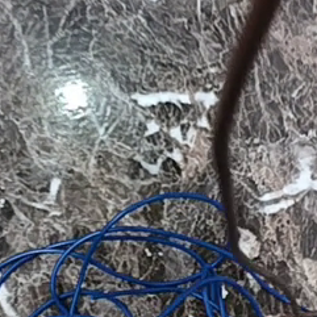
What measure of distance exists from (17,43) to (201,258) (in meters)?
0.124

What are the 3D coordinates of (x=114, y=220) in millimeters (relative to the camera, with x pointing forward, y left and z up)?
(179, 18, -25)

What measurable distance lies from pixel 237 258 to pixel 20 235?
0.089 m

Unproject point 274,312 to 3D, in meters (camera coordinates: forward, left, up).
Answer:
(0.180, -0.049, -0.065)

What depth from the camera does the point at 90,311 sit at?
0.551ft

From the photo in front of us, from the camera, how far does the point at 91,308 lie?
168 mm

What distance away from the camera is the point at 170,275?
0.177 metres

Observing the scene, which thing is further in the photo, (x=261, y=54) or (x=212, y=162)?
(x=261, y=54)

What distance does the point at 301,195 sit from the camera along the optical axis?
0.197 meters

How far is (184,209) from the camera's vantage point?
18.6 centimetres

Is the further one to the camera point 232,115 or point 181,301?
point 232,115

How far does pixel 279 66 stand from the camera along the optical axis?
8.42 inches

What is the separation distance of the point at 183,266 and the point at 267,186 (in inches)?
2.03

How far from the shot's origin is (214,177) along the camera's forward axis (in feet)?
0.631

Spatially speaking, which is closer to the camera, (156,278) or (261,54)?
(156,278)

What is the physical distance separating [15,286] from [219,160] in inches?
3.92

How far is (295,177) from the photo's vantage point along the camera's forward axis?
199 mm

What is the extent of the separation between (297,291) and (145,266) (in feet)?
0.222

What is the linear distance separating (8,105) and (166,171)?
7.3 cm

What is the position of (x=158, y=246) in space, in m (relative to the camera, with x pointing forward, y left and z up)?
(0.180, 0.000, -0.036)

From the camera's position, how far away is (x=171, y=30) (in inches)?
8.22
